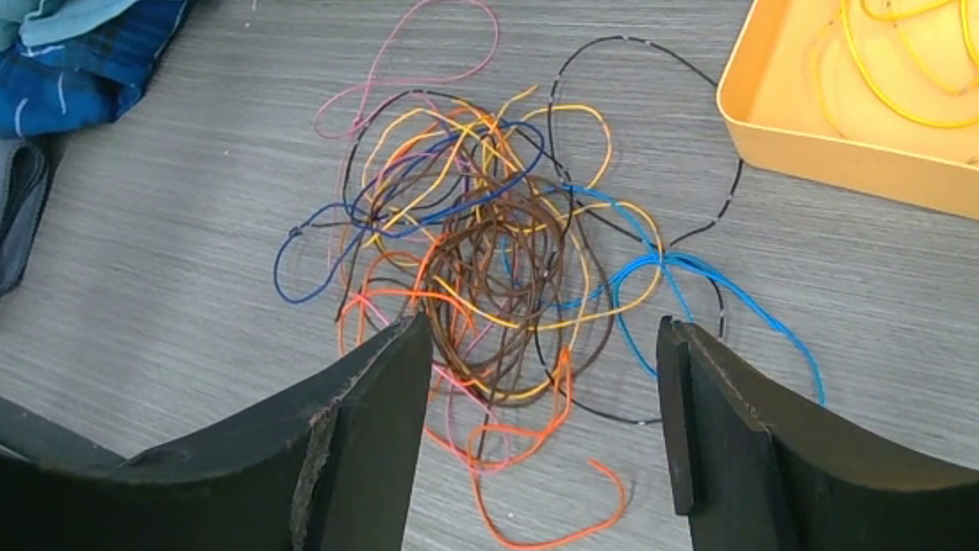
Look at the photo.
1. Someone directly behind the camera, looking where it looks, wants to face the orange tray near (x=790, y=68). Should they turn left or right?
Right.
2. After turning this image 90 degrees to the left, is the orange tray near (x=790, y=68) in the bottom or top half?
Top.
